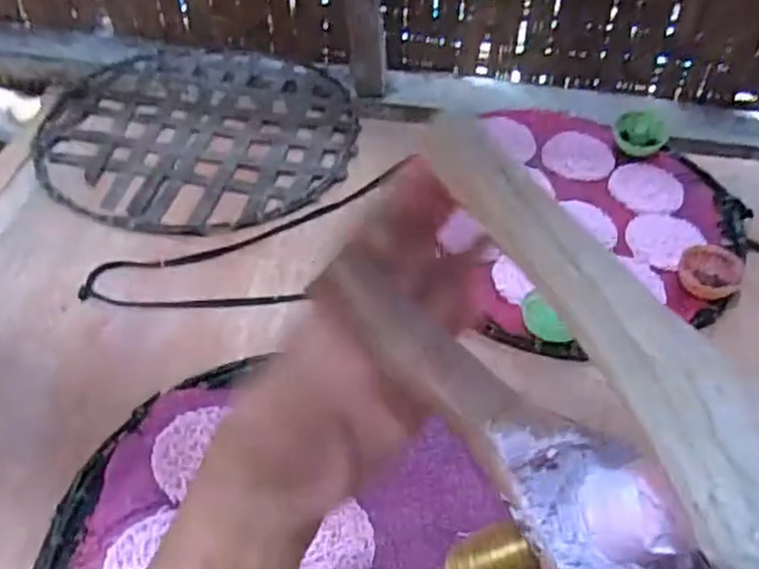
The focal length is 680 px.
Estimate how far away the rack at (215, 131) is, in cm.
74.6
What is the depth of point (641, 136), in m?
0.780
